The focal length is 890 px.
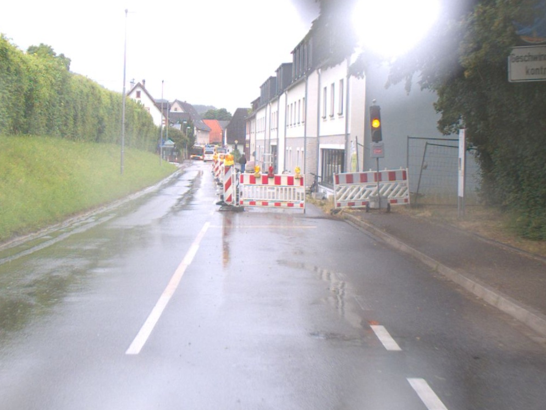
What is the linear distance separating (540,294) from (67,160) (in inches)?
985

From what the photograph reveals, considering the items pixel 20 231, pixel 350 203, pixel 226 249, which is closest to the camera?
pixel 20 231

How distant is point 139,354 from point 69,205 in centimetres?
1731

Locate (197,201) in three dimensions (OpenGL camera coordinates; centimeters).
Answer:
(-229, 12, -2665)

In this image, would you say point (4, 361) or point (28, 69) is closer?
point (4, 361)

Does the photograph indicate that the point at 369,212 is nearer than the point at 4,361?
No

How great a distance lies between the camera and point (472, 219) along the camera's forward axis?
19.2 m

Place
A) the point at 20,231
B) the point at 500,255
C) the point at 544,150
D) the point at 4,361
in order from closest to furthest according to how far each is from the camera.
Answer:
the point at 4,361, the point at 500,255, the point at 544,150, the point at 20,231

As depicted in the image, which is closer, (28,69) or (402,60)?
(402,60)

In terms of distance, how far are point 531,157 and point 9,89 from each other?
21140 millimetres

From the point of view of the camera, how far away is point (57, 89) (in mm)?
42782

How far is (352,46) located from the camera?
87.7ft

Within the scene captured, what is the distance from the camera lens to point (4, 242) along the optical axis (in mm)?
16128

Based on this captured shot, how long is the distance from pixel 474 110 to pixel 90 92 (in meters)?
37.0

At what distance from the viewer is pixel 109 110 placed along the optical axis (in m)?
62.8

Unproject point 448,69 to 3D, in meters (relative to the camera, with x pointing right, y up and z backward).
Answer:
(3.57, 2.63, -18.14)

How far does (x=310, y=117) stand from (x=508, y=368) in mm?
41521

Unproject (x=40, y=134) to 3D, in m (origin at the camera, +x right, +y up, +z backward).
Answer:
(-9.75, 2.81, -36.82)

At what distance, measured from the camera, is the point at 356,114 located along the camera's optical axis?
109ft

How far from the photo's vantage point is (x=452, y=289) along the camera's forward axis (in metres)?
10.5

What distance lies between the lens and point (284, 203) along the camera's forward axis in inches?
1033

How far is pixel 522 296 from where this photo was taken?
9.24 meters

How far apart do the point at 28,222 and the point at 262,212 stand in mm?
7757
